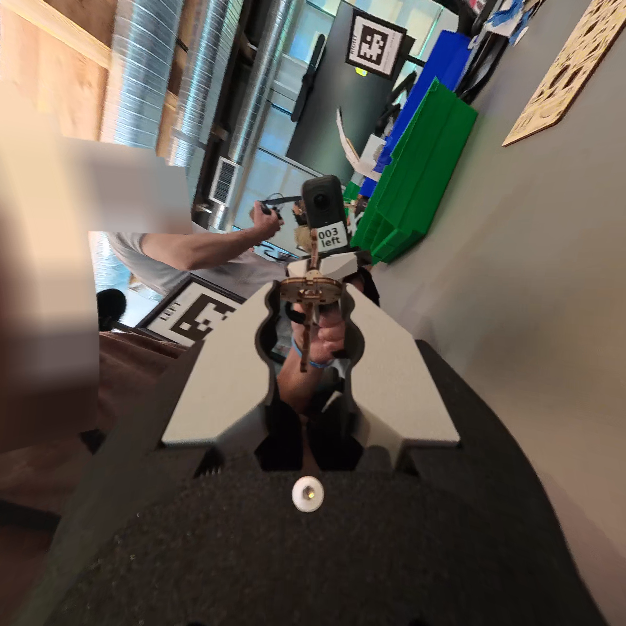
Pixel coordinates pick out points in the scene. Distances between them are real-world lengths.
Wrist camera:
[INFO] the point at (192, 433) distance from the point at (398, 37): 2.057 m
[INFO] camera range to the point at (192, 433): 0.064 m
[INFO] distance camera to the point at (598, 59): 0.229 m
